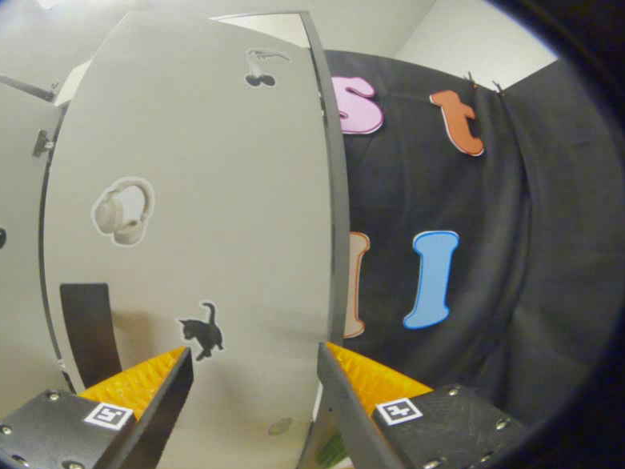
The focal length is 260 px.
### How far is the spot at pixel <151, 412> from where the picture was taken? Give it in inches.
2.6 in

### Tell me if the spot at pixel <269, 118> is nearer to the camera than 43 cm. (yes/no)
yes

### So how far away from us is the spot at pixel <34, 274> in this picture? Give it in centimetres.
23.2 cm

